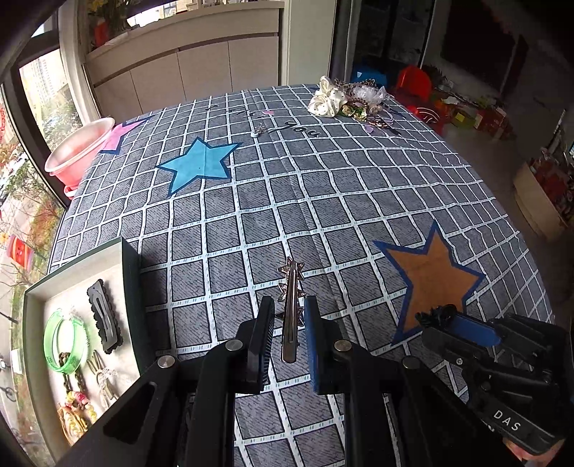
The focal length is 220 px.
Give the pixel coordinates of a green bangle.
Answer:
(64, 342)

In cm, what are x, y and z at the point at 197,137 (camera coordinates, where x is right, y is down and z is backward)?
(-15.1, -16.3, -32.7)

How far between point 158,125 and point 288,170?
324 millimetres

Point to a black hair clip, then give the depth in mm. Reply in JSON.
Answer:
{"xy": [105, 322], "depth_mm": 146}

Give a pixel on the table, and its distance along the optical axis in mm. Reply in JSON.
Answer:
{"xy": [323, 187], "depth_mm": 260}

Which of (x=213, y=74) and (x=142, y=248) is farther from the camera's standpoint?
(x=213, y=74)

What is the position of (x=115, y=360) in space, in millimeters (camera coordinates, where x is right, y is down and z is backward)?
(-159, 113, -133)

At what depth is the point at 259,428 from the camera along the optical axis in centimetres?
11.9

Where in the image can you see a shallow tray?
(35,291)

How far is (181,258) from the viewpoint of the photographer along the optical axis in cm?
20.1

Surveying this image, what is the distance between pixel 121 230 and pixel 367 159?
0.347 metres

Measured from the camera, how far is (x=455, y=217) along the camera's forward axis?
0.244m

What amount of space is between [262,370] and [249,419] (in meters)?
0.109

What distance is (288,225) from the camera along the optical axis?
22.4 centimetres

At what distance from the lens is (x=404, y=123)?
40.3 centimetres

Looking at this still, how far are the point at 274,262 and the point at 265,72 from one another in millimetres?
1342

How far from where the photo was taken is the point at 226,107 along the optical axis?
39.6 cm

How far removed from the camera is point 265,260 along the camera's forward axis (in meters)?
0.203

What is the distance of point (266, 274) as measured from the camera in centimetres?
19.5

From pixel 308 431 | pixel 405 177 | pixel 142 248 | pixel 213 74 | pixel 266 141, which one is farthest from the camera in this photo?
pixel 213 74

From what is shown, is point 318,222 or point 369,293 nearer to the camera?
point 369,293
